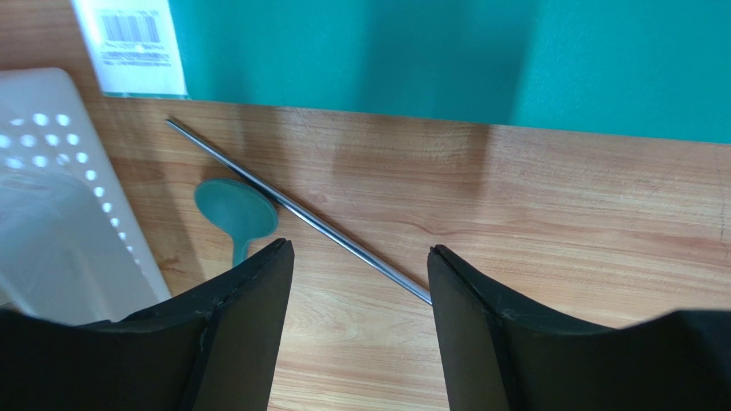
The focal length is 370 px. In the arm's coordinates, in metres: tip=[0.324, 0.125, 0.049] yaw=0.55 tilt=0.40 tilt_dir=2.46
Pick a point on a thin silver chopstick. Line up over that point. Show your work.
Thin silver chopstick: pixel (323, 227)
Going straight down, the gripper lands at: (370, 205)
Gap right in the image ≈ -0.024 m
Gap up in the image ≈ -0.015 m
Image right, in the arm's axes = (cos(yaw), sin(yaw)) = (cos(0.55), sin(0.55)) = (0.853, 0.523)
Image up, in the arm's axes = (-sin(yaw), cos(yaw)) = (-0.523, 0.853)
Move = gap right × image right + gap up × image up = -0.024 × (0.853, 0.523) + (-0.015) × (-0.523, 0.853) = (-0.013, -0.025) m
Goal = tip + move = (0.324, 0.125) + (-0.013, -0.025) = (0.311, 0.100) m
Distance to move = √((-0.013)² + (-0.025)²) = 0.028 m
Lined up before the move (within 0.02 m)? 0.028 ≥ 0.02, so no
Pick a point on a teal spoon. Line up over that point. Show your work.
Teal spoon: pixel (232, 204)
Going straight down, the gripper lands at: (370, 205)
Gap right in the image ≈ -0.065 m
Gap up in the image ≈ 0.003 m
Image right, in the arm's axes = (cos(yaw), sin(yaw)) = (cos(0.55), sin(0.55)) = (0.853, 0.523)
Image up, in the arm's axes = (-sin(yaw), cos(yaw)) = (-0.523, 0.853)
Move = gap right × image right + gap up × image up = -0.065 × (0.853, 0.523) + 0.003 × (-0.523, 0.853) = (-0.057, -0.031) m
Goal = tip + move = (0.324, 0.125) + (-0.057, -0.031) = (0.267, 0.094) m
Distance to move = √((-0.057)² + (-0.031)²) = 0.065 m
Lined up before the move (within 0.02 m)? 0.065 ≥ 0.02, so no
